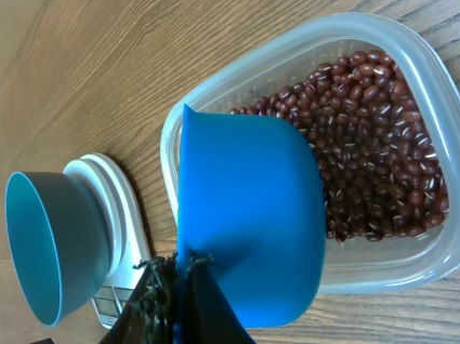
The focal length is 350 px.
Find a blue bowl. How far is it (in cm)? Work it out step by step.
Position in the image: (55, 223)
Endpoints: (47, 172), (70, 312)
Size in the image = √((70 - 47)² + (312 - 172)²) = 142 px
Actual size ≈ 14.1 cm
Distance from the camera = focal length × actual size / size in the image = 350 × 14.1 / 142 = 34.8 cm
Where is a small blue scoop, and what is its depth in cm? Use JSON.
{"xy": [250, 213], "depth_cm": 10.3}
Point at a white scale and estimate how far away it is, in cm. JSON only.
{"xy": [94, 170], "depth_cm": 38.8}
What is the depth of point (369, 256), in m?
0.16
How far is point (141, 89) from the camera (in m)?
0.37
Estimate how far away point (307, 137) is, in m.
0.20
